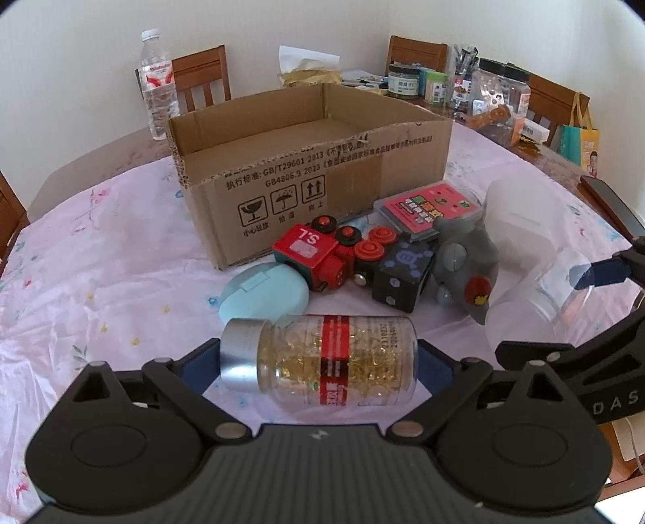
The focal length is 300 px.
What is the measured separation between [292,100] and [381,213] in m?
0.269

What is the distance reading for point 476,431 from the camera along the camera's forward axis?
54mm

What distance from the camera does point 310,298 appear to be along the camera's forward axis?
0.199m

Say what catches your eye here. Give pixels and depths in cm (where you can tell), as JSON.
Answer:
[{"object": "water bottle", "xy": [157, 84]}, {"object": "pink flowered cloth", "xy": [100, 262], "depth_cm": 22.7}, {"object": "red toy train", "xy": [322, 253], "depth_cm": 19.3}, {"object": "black cube", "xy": [403, 277], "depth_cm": 16.9}, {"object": "pale blue oval case", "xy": [264, 296], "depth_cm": 17.6}, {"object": "open cardboard box", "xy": [306, 177], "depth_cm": 20.3}]

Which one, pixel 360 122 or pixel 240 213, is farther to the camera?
pixel 360 122

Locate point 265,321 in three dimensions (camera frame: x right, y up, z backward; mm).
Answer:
(-25, -24, -138)

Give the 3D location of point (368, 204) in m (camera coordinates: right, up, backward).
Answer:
(0.043, 0.057, -0.256)

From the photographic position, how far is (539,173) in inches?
13.31

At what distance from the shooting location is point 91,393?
0.068 m

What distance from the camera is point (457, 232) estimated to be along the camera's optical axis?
0.631ft

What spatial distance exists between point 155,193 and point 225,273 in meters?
0.182

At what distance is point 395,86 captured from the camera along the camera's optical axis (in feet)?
1.855

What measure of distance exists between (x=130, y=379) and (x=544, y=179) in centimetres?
48.7

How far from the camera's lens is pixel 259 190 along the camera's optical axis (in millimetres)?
190

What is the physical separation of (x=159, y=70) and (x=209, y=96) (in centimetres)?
81.5

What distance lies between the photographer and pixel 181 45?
2.886 feet

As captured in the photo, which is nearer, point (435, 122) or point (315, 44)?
point (435, 122)

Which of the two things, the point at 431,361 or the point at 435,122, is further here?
the point at 435,122
